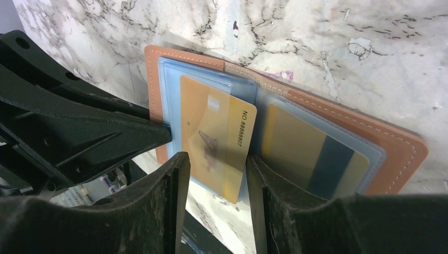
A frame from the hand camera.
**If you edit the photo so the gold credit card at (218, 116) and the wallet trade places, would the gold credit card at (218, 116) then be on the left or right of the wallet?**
right

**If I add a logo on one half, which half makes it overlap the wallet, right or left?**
right

